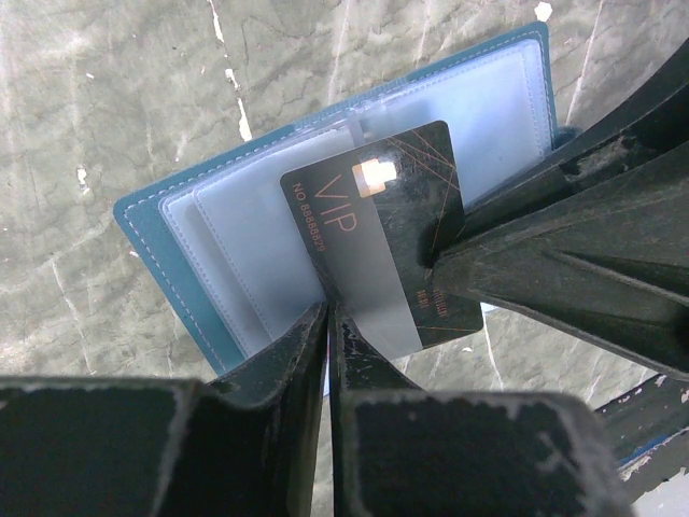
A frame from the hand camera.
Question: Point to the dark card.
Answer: (377,221)

